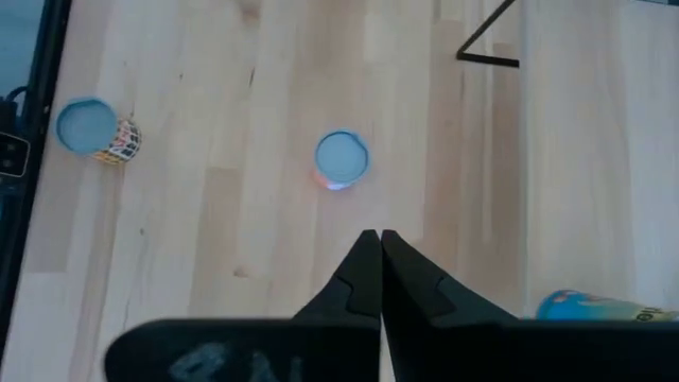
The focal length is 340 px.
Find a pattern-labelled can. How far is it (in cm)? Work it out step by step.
Pixel: (100, 134)
Endpoints: (83, 154), (113, 110)
Size in the image = sqrt((113 - 83)**2 + (154 - 110)**2) = 53 px
Physical size ~ 5.6 cm
Distance from the camera = focal length * physical size / size in the image = 340 * 5.6 / 53 = 35.9 cm
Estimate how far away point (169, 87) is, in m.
0.43
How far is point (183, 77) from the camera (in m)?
0.44
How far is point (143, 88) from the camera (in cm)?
42.9
